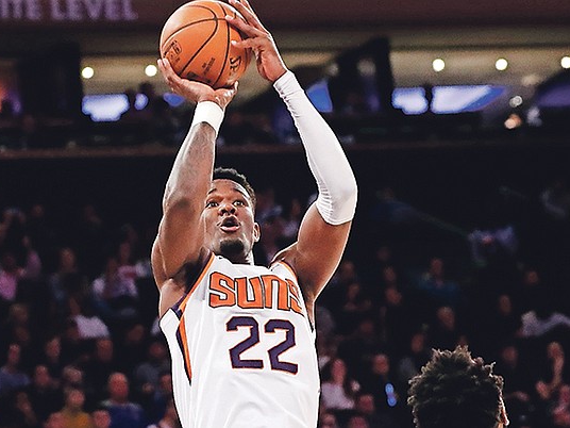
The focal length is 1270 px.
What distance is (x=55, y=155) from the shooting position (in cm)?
1548

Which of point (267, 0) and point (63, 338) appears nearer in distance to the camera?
point (63, 338)

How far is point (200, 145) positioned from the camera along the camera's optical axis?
14.9 feet

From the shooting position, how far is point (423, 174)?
16.7 m

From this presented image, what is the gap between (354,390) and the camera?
39.8 ft

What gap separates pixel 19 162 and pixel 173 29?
11070 millimetres

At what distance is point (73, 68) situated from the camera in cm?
1669

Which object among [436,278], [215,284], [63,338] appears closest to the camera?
[215,284]

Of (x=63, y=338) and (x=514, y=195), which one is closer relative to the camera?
(x=63, y=338)

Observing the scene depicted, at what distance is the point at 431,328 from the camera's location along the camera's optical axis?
1347 cm

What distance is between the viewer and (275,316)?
452 centimetres

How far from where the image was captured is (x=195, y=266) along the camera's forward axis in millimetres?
4603

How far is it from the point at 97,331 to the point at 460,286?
4.61 metres

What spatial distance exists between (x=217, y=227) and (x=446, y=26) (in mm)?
12242

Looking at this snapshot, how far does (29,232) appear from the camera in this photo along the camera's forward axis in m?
14.1

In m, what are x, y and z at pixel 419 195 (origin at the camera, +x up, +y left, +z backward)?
(0.25, -1.78, -16.76)

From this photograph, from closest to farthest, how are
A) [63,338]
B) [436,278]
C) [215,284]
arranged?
[215,284] < [63,338] < [436,278]

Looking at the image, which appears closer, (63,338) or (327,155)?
(327,155)

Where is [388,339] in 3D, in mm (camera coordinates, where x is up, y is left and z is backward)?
(-1321, -1096, -13411)

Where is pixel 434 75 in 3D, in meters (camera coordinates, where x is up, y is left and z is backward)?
(2.22, -2.39, -20.33)

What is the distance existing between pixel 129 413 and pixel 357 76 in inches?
313

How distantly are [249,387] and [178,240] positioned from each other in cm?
58

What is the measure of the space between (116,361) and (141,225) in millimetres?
3418
